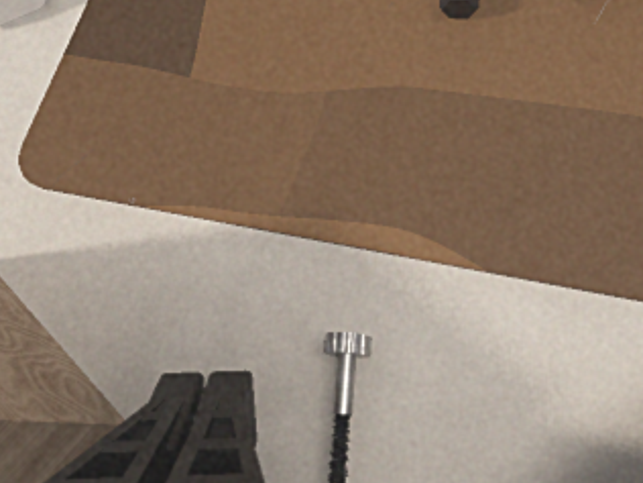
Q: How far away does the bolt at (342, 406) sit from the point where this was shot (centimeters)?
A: 12.0 cm
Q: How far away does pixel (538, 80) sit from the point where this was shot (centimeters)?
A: 13.8 cm
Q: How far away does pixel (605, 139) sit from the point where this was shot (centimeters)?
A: 13.1 cm
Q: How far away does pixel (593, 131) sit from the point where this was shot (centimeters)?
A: 13.2 cm
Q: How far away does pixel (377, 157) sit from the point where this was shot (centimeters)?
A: 14.0 cm
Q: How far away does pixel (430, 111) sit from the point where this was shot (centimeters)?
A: 14.1 cm
